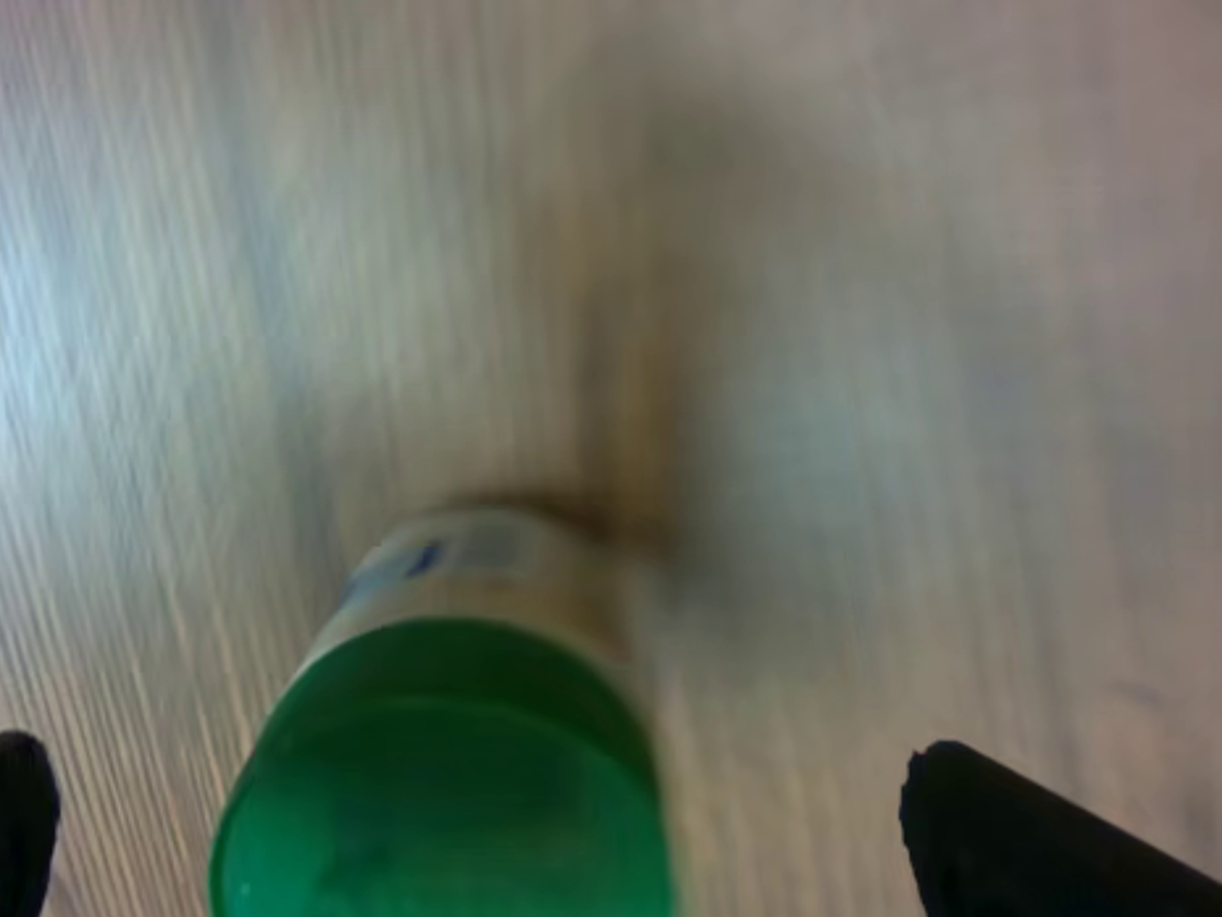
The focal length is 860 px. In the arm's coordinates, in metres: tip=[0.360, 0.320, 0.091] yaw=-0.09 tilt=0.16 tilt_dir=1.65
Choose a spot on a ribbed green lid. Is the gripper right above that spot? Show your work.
Ribbed green lid: at (440, 818)
Where the gripper would land: (503, 684)
Gap right in the image: about -0.008 m
Gap up in the image: about -0.015 m
Image right, in the arm's axes = (cos(yaw), sin(yaw)) = (cos(-0.09), sin(-0.09)) = (0.996, -0.090)
Image up, in the arm's axes = (-sin(yaw), cos(yaw)) = (0.090, 0.996)
Move = gap right * image right + gap up * image up = -0.008 * (0.996, -0.090) + (-0.015) * (0.090, 0.996) = (-0.009, -0.014) m
Goal = tip + move = (0.360, 0.320) + (-0.009, -0.014) = (0.351, 0.306) m
Length of the move = sqrt((-0.009)^2 + (-0.014)^2) = 0.017 m
Lined up (within 0.02 m)? 0.017 < 0.02, so yes
